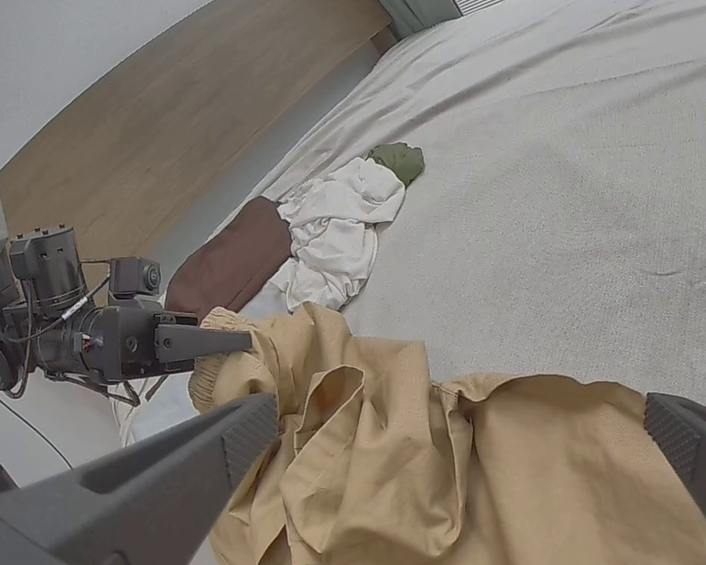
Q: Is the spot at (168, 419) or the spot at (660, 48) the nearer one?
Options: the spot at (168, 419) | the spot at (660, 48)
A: the spot at (660, 48)
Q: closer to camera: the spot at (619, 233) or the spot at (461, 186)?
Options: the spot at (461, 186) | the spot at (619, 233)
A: the spot at (619, 233)
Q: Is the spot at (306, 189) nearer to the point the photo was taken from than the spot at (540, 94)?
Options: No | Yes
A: No
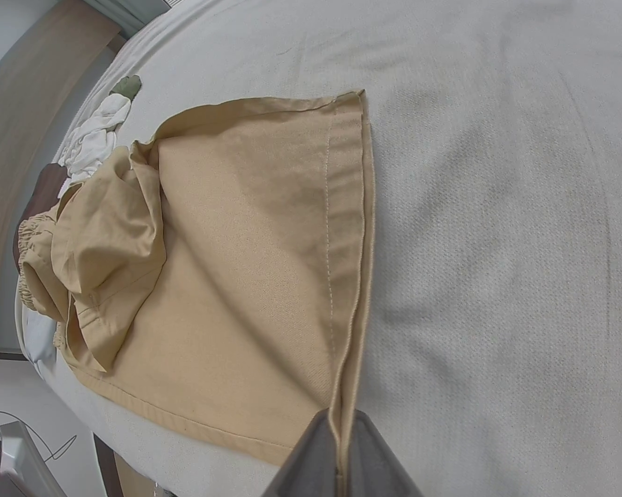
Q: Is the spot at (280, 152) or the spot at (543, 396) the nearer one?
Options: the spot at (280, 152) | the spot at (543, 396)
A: the spot at (543, 396)
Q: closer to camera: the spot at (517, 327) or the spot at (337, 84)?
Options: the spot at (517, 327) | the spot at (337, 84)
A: the spot at (517, 327)
